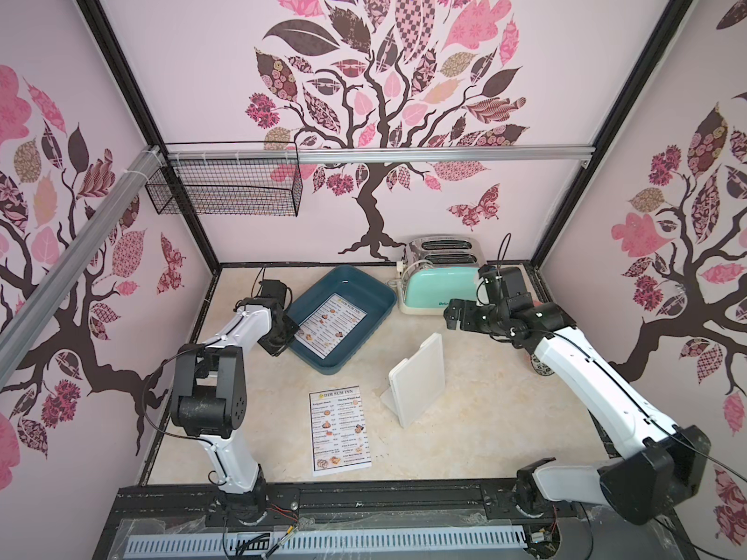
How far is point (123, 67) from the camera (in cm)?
75.6
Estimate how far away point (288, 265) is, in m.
1.26
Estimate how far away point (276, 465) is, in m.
0.81
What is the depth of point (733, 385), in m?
0.62
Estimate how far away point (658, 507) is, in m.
0.42
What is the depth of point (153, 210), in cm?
86.4
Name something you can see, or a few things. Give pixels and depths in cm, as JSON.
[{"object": "clear acrylic menu holder", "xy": [416, 382], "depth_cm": 75.5}, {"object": "old Dim Sum Inn menu", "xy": [338, 426], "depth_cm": 87.1}, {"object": "white slotted cable duct", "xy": [517, 535], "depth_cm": 71.9}, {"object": "black wire basket", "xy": [223, 180], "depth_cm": 96.7}]
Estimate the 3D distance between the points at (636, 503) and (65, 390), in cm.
93.9
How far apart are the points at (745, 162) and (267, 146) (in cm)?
101.5
